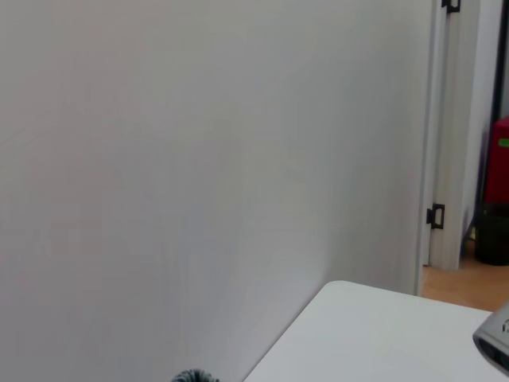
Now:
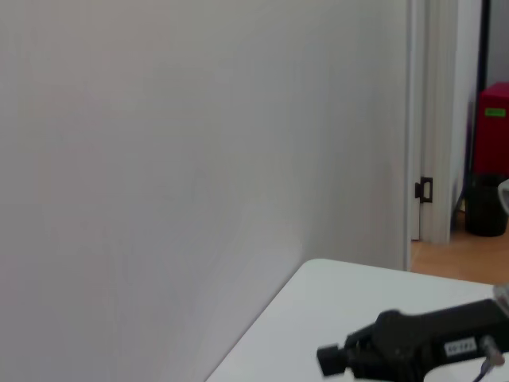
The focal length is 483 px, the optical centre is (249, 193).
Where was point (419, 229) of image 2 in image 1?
[429, 254]
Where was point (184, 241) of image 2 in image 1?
[226, 259]
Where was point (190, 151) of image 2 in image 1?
[237, 177]
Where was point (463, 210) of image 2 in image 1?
[473, 238]
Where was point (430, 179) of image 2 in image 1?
[442, 206]
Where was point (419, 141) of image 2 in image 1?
[433, 167]
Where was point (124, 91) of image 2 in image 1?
[190, 124]
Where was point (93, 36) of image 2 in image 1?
[170, 78]
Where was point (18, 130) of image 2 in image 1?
[109, 159]
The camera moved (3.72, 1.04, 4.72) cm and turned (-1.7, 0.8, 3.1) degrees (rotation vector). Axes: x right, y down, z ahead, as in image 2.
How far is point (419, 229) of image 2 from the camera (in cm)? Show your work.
Match in image 1: (429, 254)
Lens distortion: small
With the camera's turn undone = (429, 254) rotated by (1.7, -0.8, -3.1) degrees = (423, 230)
Parallax in x = 423 − 419 = 4 px, too small to triangulate
Depth by eye ≈ 247.8 cm
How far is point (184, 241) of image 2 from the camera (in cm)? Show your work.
Match in image 1: (226, 259)
Lens distortion: small
With the camera's turn undone = (226, 259) rotated by (1.7, -0.8, -3.1) degrees = (223, 246)
Parallax in x = 223 − 184 = 39 px
Pixels from centre = 223 − 249 = -26 px
Depth = (focal length × move right − pixels from centre × move ahead) / parallax = (483 × 3.72 − (-26) × 4.72) / 39 = (1796.76 − (-122.72)) / 39 = 1919.48 / 39 = 49.2 cm
